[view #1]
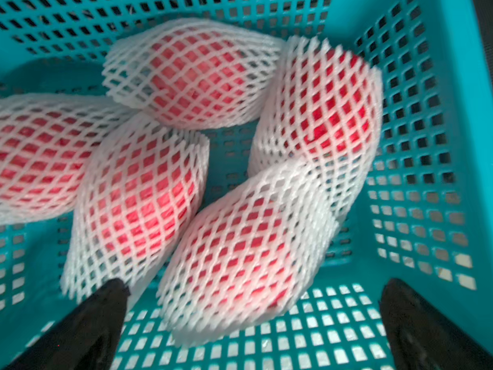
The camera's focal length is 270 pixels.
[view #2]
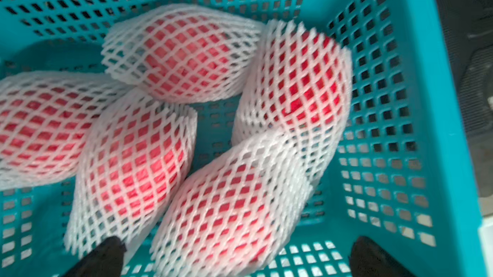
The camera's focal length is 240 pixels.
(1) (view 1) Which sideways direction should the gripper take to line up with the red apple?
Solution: left
